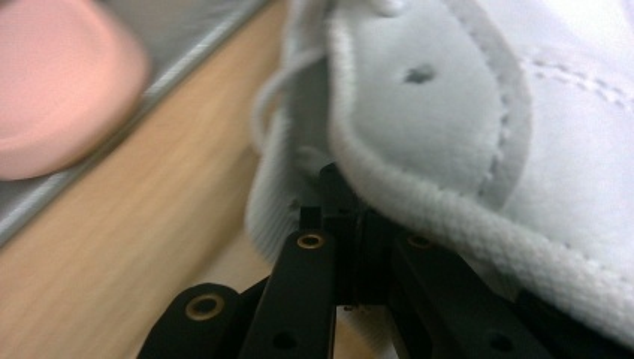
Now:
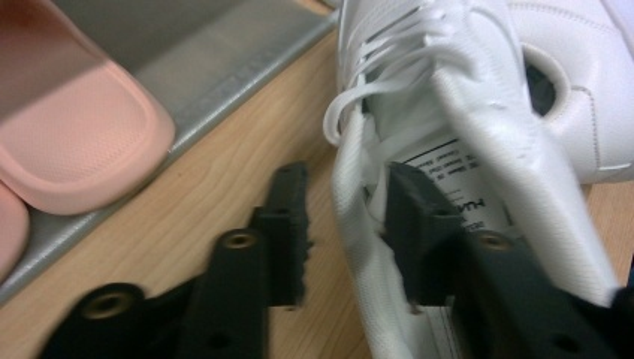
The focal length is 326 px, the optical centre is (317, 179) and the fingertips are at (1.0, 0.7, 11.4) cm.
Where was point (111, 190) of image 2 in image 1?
[66, 146]
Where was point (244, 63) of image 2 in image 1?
out of view
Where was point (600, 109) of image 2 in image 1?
out of view
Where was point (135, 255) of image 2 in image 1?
[109, 227]
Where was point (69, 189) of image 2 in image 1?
[10, 146]
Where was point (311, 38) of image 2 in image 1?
out of view
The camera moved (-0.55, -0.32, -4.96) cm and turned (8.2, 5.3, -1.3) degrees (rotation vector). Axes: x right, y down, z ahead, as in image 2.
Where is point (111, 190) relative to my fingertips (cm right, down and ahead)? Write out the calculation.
In image 1: (66, 146)
Lens distortion: small
Corrected for the turn = (66, 146) rotated by (-8.2, -5.3, 1.3) degrees = (16, 186)
Shift in x = 16 − 111 = -95 px
Pixels from centre = 16 − 317 = -301 px
Depth = (focal length × move right − pixels from centre × move ahead) / shift = (326 × (-0.55) − (-301) × (-4.96)) / (-95) = (-179.3 − 1492.96) / (-95) = -1672.26 / (-95) = 17.6 cm
Right of the camera = (x − centre x) × depth / focal length = (111 − 317) × 17.6 / 326 = -11.1 cm
Down from the camera = (y − centre y) × depth / focal length = (190 − 179) × 17.6 / 326 = 0.6 cm
From the fingertips = (right, down, depth) − fingertips = (-11.1, 0.6, 17.6) − (1.0, 0.7, 11.4) = (-12.1, -0.1, 6.2) cm
Between the fingers? no
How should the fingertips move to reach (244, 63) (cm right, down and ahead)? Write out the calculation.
In image 1: out of view, so can't triangulate
Depth by eye ≈ 25.5 cm
Right of the camera = (x − centre x) × depth / focal length = (244 − 317) × 25.5 / 326 = -5.7 cm
Down from the camera = (y − centre y) × depth / focal length = (63 − 179) × 25.5 / 326 = -9.1 cm
From the fingertips = (right, down, depth) − fingertips = (-5.7, -9.1, 25.5) − (1.0, 0.7, 11.4) = (-6.7, -9.8, 14.1) cm
Between the fingers? no
